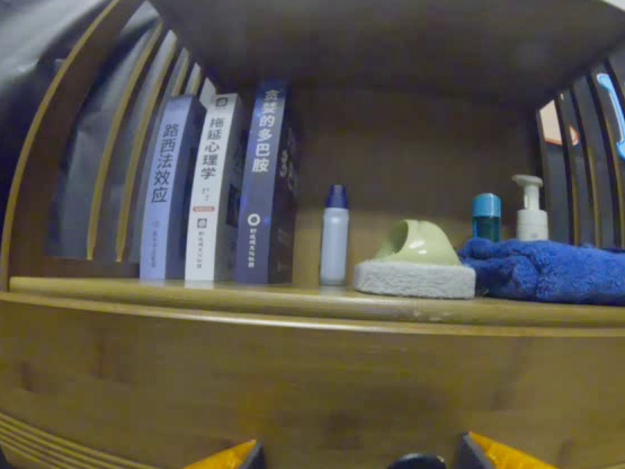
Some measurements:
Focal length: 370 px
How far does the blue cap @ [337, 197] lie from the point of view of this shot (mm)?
452 mm or so.

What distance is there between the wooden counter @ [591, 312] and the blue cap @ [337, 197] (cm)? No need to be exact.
Around 33 cm, point to point.

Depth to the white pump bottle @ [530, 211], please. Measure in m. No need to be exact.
Close to 0.43 m.

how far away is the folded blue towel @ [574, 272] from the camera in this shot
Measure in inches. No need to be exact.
That's 8 in.

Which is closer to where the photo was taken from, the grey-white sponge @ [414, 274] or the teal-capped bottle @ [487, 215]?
Pretty sure it's the grey-white sponge.

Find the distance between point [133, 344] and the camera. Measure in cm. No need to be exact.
Depth: 14 cm.

